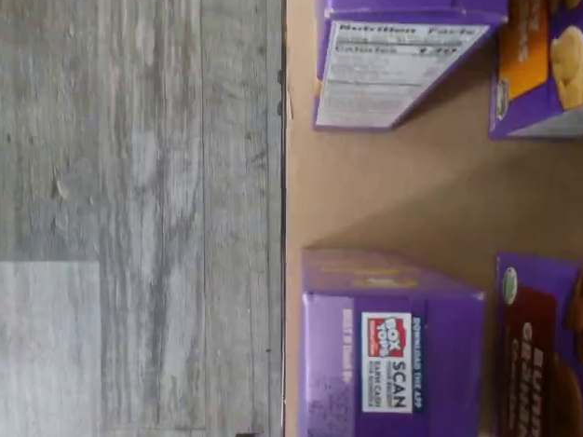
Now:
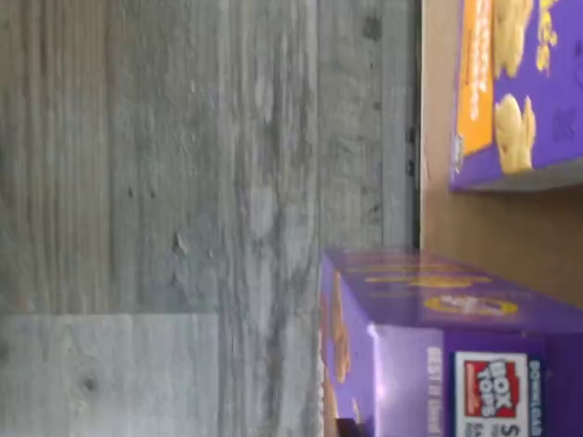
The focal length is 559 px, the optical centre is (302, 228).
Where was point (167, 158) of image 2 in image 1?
[45, 102]
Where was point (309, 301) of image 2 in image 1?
[193, 248]
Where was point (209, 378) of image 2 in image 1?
[91, 326]
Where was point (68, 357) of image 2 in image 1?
out of view
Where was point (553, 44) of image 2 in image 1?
out of view
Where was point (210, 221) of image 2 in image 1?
[90, 166]
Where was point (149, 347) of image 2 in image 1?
[30, 294]
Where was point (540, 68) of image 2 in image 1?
out of view
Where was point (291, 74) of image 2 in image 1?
[172, 16]
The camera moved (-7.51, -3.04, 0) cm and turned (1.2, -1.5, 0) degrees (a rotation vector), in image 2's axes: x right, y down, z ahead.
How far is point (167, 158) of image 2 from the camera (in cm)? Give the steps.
Same point in image 1: (45, 102)
Lens distortion: small
Corrected for the turn = (45, 102) rotated by (-1.2, 1.5, 0) degrees = (64, 116)
Disparity in x = 64 - 167 = -103 px
Pixels from centre = 64 - 302 = -238 px
Depth = (focal length · move right - pixels from centre · move ahead) / disparity = (559 · (-7.51) - (-238) · 0) / (-103) = (-4198.09 - 0) / (-103) = -4198.09 / (-103) = 40.8 cm
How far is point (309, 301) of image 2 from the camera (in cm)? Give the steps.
Same point in image 1: (193, 248)
Lens distortion: small
Corrected for the turn = (193, 248) rotated by (-1.2, 1.5, 0) degrees = (208, 260)
Disparity in x = 208 - 309 = -101 px
Pixels from centre = 208 - 302 = -94 px
Depth = (focal length · move right - pixels from centre · move ahead) / disparity = (559 · (-7.51) - (-94) · 0) / (-101) = (-4198.09 - 0) / (-101) = -4198.09 / (-101) = 41.6 cm
